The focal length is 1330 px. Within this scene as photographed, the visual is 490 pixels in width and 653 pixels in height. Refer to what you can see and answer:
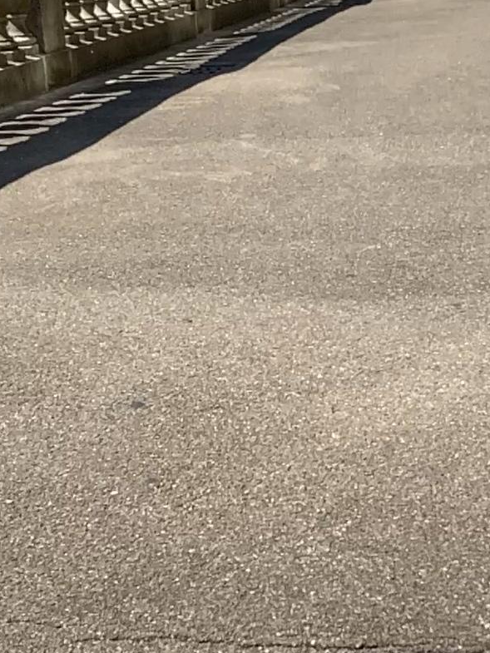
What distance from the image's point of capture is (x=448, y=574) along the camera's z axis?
1.89 metres

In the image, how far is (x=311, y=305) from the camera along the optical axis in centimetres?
321

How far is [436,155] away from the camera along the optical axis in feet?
16.1

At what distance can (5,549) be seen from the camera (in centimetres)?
207

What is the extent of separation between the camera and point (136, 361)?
291 centimetres

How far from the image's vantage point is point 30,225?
4.31m

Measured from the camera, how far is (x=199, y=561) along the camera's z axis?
1.99 metres

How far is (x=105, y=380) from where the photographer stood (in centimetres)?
280

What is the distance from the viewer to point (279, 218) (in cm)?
413
